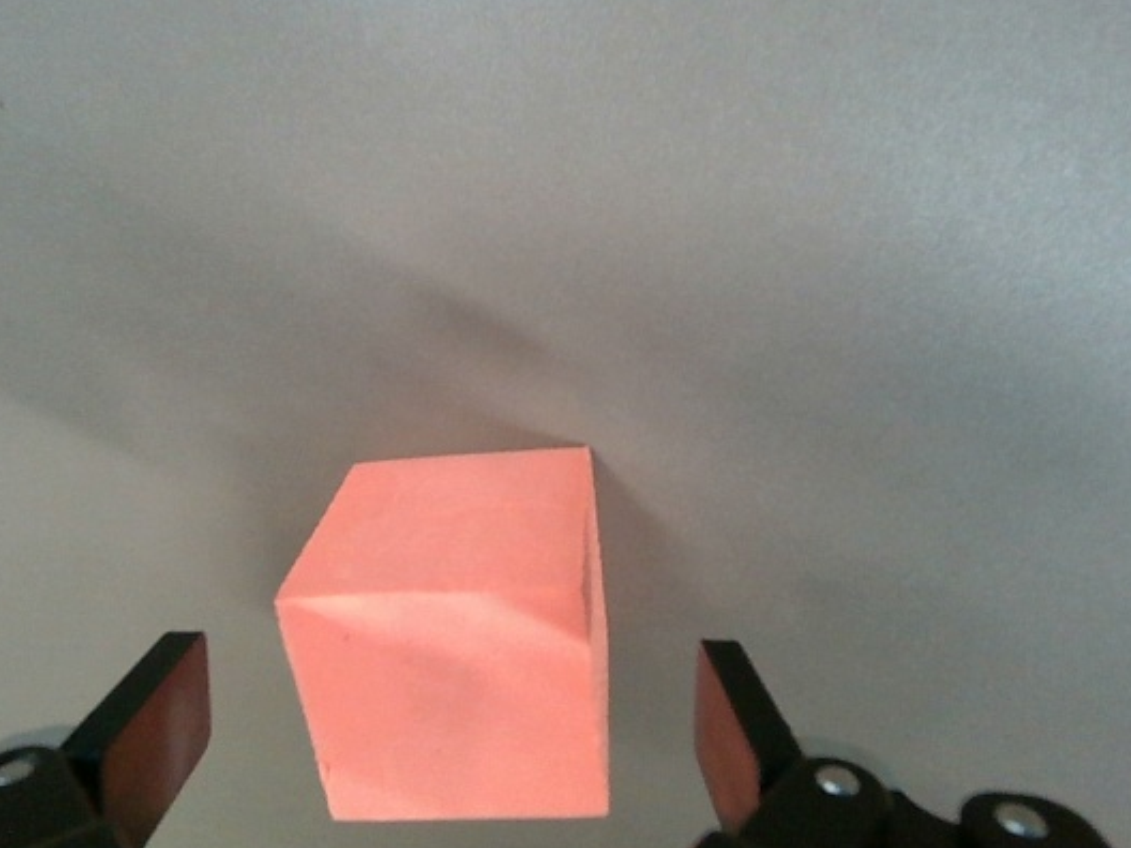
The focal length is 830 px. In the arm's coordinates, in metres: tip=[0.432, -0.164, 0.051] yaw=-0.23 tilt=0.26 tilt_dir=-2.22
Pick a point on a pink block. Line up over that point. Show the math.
Pink block: at (440, 604)
Where the gripper would land: (454, 675)
Gap right in the image ≈ -0.002 m
Gap up in the image ≈ 0.017 m
Image right, in the arm's axes = (cos(yaw), sin(yaw)) = (cos(-0.23), sin(-0.23)) = (0.974, -0.228)
Image up, in the arm's axes = (-sin(yaw), cos(yaw)) = (0.228, 0.974)
Move = gap right × image right + gap up × image up = -0.002 × (0.974, -0.228) + 0.017 × (0.228, 0.974) = (0.002, 0.017) m
New position = tip + move = (0.432, -0.164) + (0.002, 0.017) = (0.434, -0.147) m
Distance to move = √(0.002² + 0.017²) = 0.017 m
Lined up to begin with (within 0.02 m)? 0.017 < 0.02, so yes
